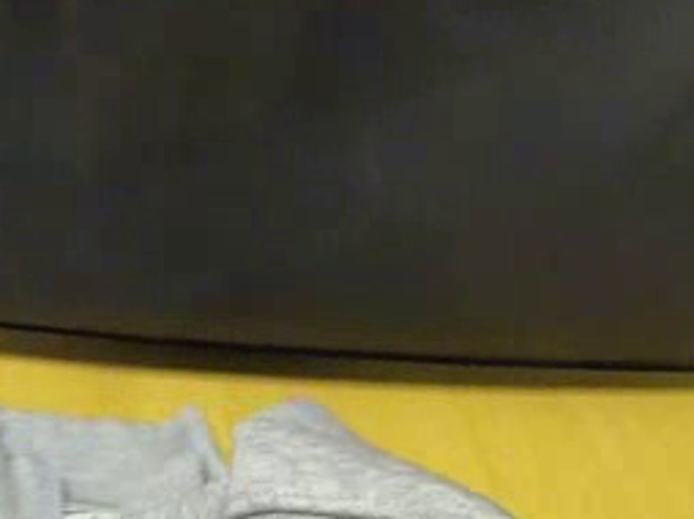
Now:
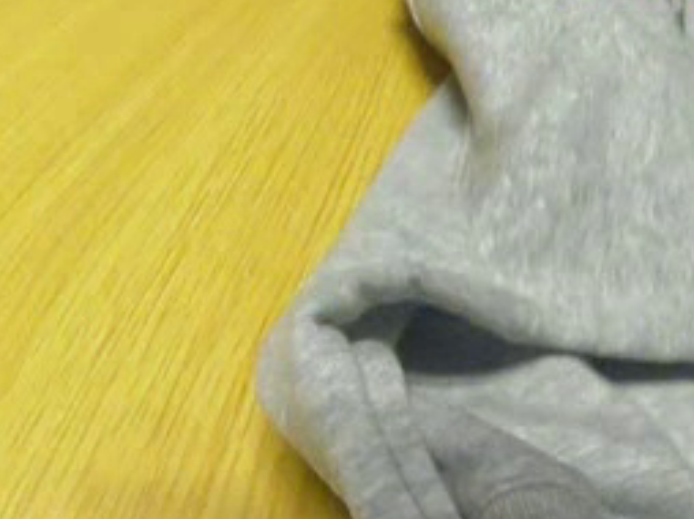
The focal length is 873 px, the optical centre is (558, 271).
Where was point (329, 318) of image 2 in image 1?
out of view
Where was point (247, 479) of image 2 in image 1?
out of view
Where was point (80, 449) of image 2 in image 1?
out of view
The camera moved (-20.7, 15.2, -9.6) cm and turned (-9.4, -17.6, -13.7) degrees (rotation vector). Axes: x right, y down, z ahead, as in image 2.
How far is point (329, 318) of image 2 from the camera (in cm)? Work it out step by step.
In image 1: out of view, so can't triangulate
Estimated depth ≈ 19.7 cm
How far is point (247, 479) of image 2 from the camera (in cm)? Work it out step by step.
In image 1: out of view, so can't triangulate
Estimated depth ≈ 19.4 cm
